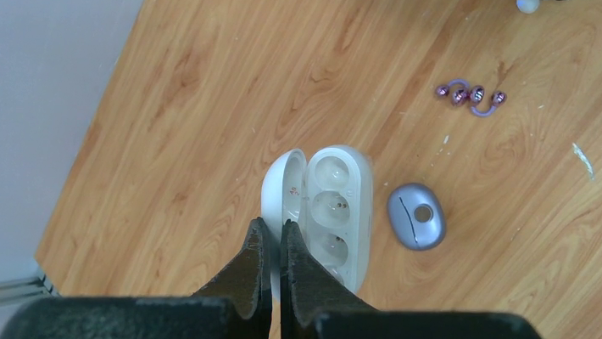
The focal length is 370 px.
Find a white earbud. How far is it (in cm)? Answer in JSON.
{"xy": [529, 6], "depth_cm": 31.4}
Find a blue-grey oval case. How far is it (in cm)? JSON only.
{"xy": [417, 219], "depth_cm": 33.2}
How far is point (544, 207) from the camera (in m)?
0.308
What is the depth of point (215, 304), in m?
0.035
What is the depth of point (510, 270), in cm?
31.8
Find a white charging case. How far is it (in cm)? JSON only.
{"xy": [317, 194], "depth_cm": 15.1}
